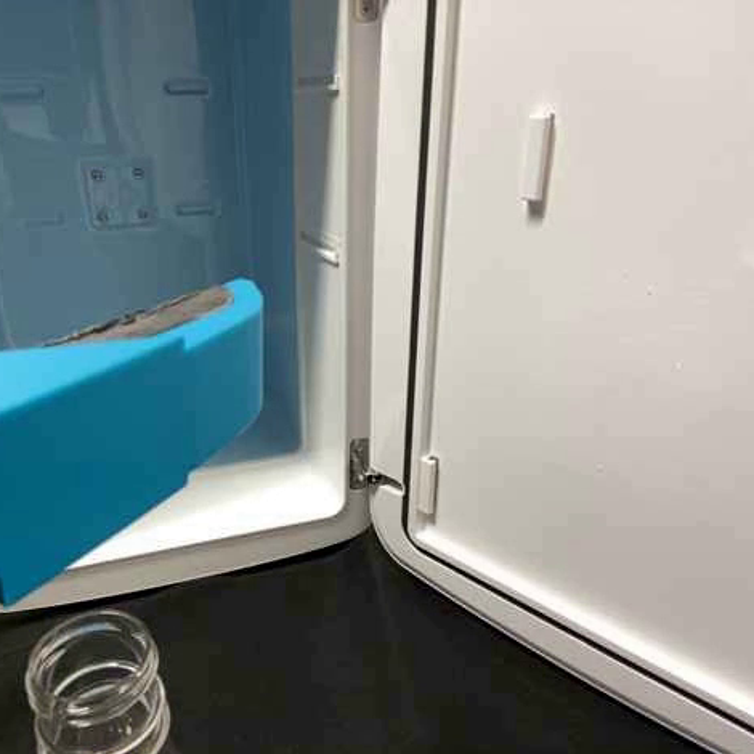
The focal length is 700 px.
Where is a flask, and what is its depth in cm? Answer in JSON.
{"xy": [97, 692], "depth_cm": 19.5}
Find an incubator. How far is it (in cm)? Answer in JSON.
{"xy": [125, 193], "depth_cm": 50.6}
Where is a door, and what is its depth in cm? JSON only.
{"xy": [607, 321], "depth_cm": 28.7}
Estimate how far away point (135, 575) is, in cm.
41.7
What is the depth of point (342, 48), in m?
0.352
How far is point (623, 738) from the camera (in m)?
0.315
